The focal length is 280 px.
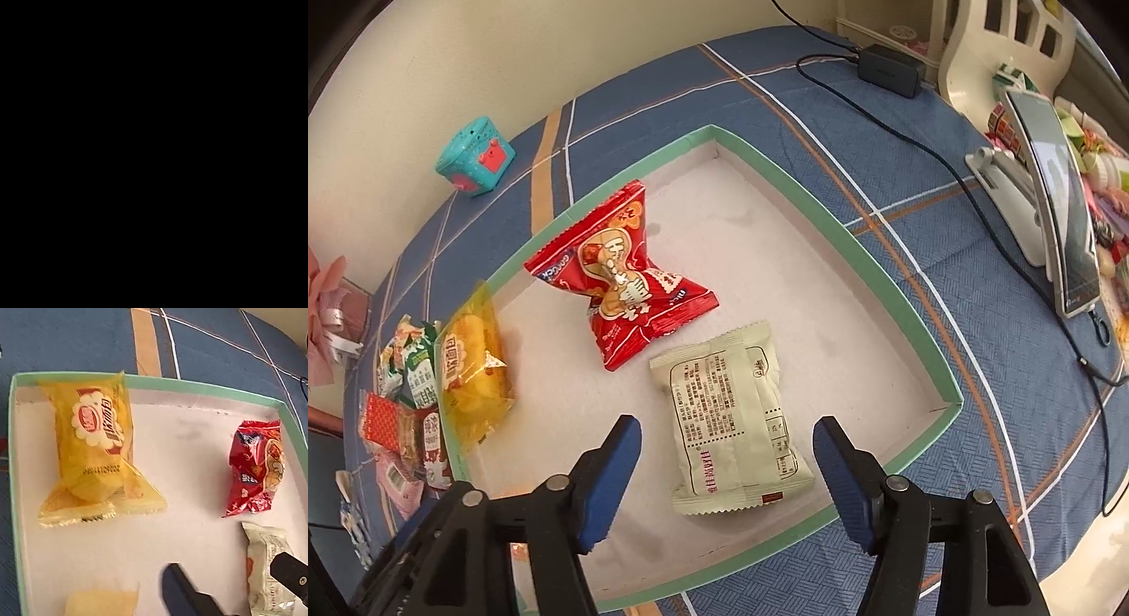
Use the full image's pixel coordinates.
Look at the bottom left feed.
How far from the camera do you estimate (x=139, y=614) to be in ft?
0.528

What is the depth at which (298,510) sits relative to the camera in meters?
0.274

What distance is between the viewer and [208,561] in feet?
0.654

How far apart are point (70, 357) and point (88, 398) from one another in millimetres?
103

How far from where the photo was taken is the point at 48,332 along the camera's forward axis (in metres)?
0.242

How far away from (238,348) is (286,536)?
0.264 meters

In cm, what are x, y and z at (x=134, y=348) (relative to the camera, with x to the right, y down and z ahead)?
(-1.4, -11.8, 27.6)

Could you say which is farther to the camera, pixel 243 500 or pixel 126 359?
pixel 126 359

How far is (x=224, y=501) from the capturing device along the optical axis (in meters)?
0.231

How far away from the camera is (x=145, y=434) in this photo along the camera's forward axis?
0.227 m

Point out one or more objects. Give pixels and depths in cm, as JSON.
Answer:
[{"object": "large yellow packet", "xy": [98, 441], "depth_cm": 14.6}, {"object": "cream packet", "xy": [265, 575], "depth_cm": 19.5}, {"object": "red packet", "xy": [255, 468], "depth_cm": 20.8}]

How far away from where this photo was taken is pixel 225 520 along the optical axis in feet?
0.729

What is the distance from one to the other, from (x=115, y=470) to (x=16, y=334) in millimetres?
184

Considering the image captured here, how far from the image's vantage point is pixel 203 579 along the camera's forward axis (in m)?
0.191

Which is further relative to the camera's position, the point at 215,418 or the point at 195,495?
the point at 215,418

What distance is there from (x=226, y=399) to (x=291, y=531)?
0.476 ft

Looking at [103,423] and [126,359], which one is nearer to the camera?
[103,423]

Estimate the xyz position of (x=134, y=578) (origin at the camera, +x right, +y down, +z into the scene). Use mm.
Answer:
(-10, 75, 170)
